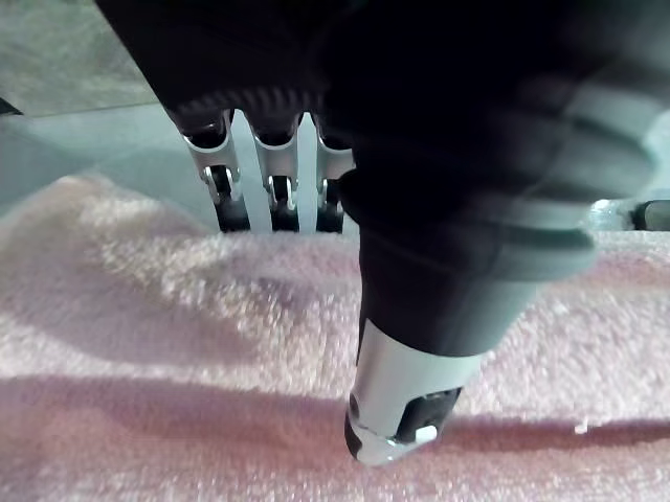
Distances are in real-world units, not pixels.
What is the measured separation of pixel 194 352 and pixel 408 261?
9.3 centimetres

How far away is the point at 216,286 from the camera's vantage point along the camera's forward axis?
0.392ft

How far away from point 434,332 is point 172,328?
0.321 feet

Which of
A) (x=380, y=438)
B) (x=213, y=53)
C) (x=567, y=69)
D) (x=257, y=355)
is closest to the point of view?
(x=567, y=69)

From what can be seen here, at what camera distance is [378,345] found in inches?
2.78

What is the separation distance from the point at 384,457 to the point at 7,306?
0.475 ft

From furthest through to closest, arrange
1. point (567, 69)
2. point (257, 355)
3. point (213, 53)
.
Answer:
point (257, 355) > point (213, 53) > point (567, 69)

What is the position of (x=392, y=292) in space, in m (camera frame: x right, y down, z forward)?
(0.010, 0.006, 0.063)

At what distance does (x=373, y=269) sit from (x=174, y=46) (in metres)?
0.058

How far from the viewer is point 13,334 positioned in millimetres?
114

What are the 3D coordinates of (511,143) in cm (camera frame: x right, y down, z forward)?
(2.4, -1.7, 4.5)

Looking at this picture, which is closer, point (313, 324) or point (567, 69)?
point (567, 69)

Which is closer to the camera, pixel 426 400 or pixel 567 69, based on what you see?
pixel 567 69

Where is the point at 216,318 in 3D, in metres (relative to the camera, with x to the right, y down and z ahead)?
(-0.047, 0.021, 0.117)

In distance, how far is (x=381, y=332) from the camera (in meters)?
0.069

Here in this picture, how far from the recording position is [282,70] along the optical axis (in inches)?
2.41

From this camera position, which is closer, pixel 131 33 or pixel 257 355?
pixel 131 33

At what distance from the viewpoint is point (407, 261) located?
2.27 inches

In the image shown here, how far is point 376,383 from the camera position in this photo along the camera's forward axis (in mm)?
74

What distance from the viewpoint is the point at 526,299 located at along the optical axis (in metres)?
0.061

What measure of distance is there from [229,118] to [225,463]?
120 mm

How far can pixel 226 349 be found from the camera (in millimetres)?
115
